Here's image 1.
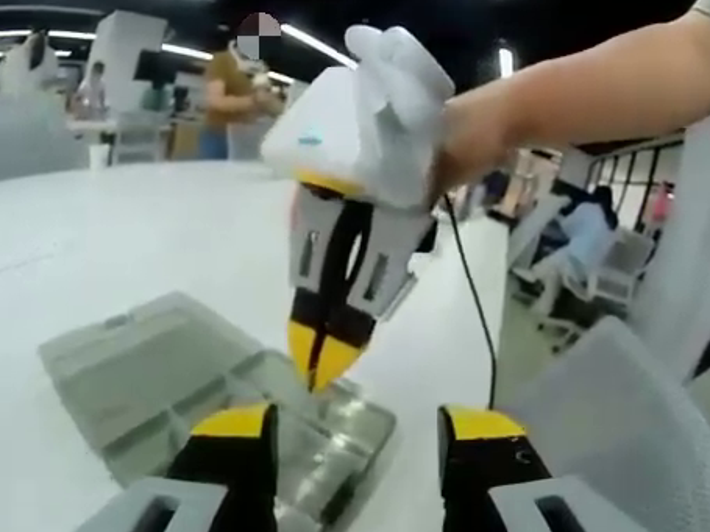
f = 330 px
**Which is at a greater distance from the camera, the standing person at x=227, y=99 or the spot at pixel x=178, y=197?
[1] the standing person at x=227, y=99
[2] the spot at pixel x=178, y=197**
1

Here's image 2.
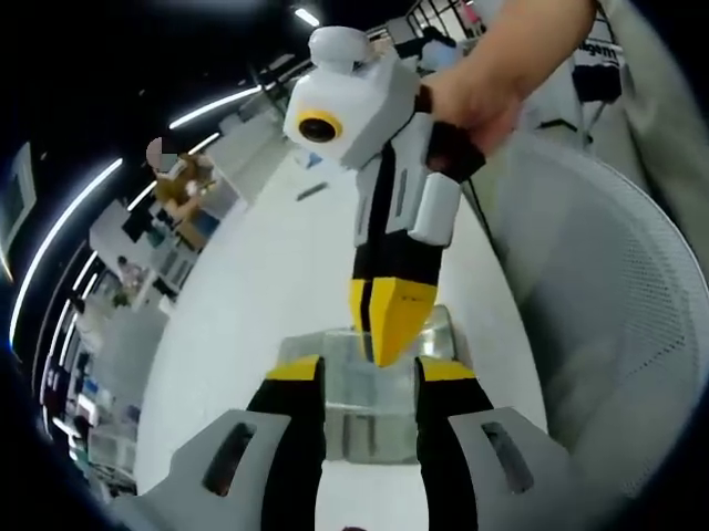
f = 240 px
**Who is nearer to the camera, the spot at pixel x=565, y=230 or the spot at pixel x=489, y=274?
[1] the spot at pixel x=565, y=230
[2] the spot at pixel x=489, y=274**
1

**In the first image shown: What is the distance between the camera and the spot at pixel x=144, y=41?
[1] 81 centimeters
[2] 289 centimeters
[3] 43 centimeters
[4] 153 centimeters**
2

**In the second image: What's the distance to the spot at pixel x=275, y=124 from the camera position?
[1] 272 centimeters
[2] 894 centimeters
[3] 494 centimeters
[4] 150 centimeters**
4

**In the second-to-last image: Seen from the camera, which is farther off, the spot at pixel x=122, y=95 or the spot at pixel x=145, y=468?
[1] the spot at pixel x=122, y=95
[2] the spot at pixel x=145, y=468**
1

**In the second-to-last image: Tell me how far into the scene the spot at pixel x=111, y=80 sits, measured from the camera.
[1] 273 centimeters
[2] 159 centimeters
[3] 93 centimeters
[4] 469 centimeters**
1

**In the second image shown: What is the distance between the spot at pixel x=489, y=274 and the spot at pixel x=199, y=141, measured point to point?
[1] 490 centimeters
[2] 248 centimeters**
1

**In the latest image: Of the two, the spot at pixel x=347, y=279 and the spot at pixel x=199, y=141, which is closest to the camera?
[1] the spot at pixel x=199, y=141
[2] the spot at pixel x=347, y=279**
2

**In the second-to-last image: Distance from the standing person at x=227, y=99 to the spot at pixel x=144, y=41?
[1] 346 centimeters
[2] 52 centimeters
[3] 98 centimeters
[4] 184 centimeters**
1

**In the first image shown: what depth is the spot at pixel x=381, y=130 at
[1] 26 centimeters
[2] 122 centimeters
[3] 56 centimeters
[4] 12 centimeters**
4

